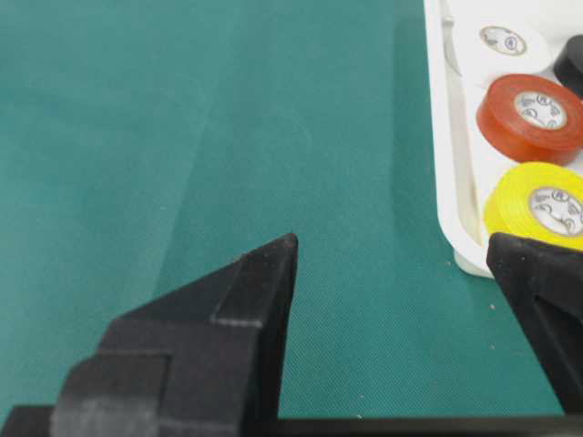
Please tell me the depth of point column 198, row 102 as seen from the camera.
Close to 38.1 centimeters.

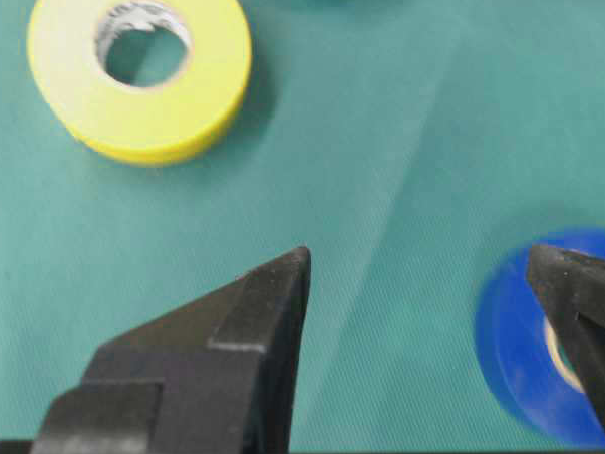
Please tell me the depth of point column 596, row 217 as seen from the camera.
Close to 25.6 centimeters.

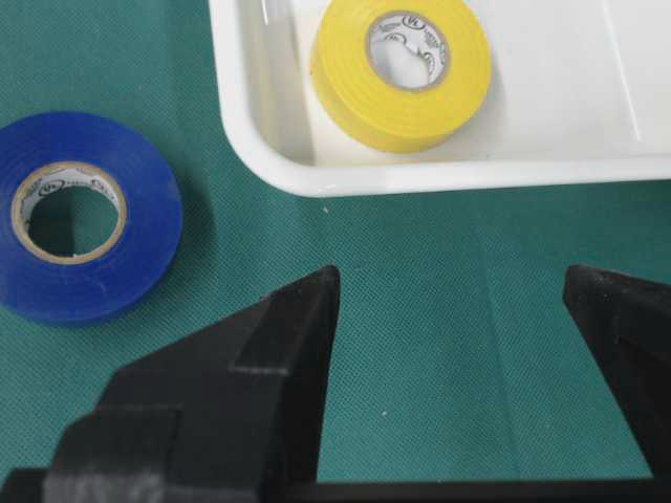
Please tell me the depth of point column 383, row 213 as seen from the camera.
Close to 28.3 centimeters.

